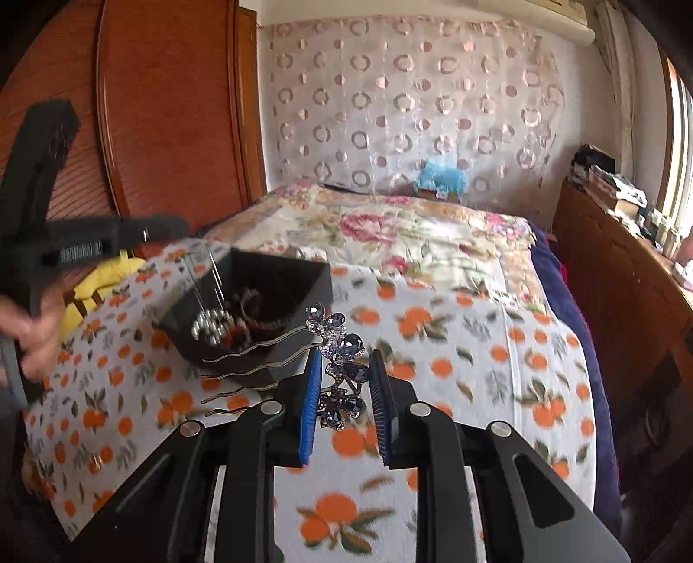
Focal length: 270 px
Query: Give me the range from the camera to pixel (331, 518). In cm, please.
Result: 13 centimetres
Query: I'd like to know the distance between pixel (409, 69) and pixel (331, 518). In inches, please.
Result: 85 inches
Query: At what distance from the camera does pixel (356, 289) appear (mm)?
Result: 314 millimetres
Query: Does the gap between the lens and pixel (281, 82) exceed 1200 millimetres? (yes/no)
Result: Yes
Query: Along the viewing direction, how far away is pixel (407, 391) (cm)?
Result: 9 centimetres
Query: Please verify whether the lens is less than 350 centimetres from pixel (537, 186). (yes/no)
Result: Yes
